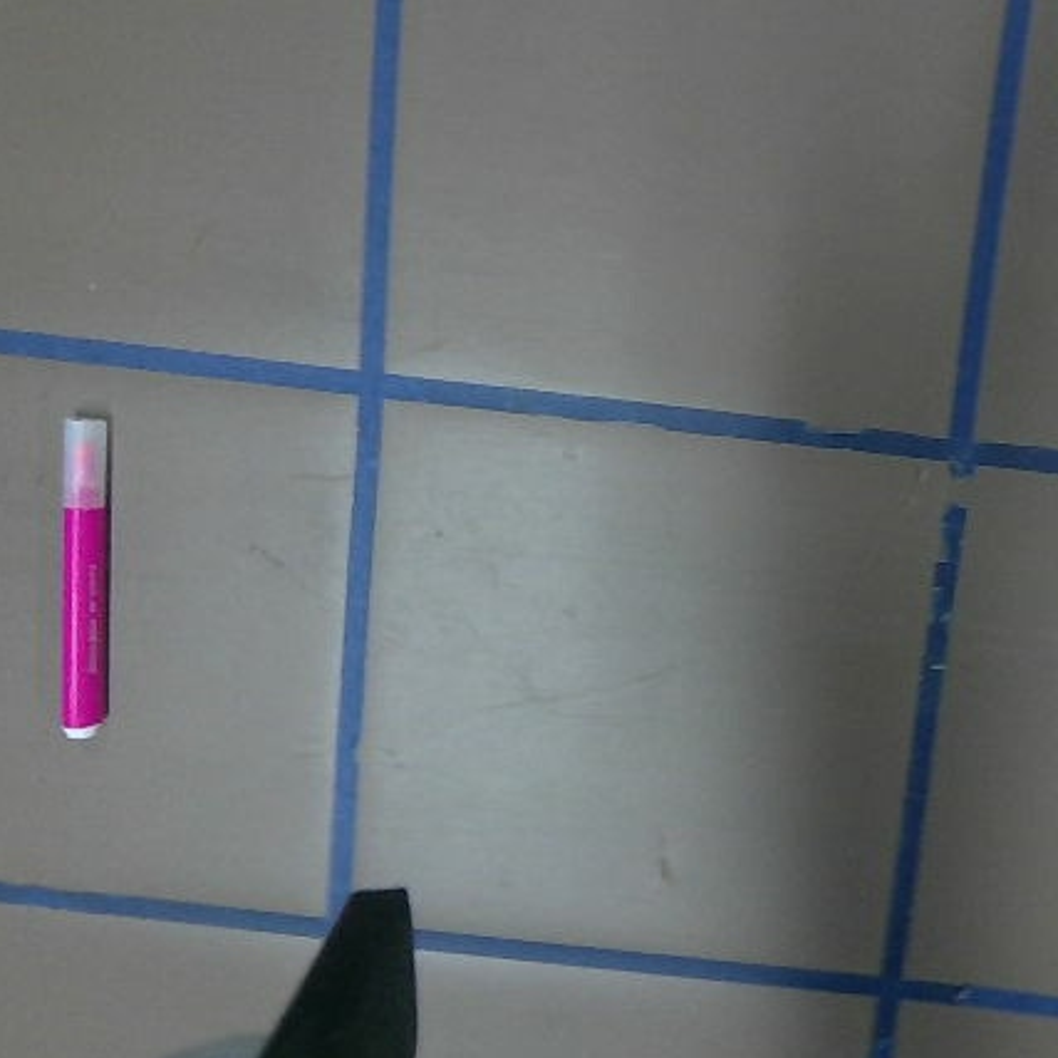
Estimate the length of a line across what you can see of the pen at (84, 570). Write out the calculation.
Physical size ≈ 13.3 cm
Opposite edges: (84, 419), (84, 737)
Apparent size = 737 - 419 = 318 px
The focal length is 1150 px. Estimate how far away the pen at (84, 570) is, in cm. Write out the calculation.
Depth = focal length · physical size / apparent size = 1150 · 13.3 / 318 = 48.1 cm
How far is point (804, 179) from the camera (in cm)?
45.2
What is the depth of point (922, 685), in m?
0.485
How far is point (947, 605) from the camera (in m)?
0.479
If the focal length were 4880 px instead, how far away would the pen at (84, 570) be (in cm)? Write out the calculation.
Depth = focal length · physical size / apparent size = 4880 · 13.3 / 318 = 204.1 cm
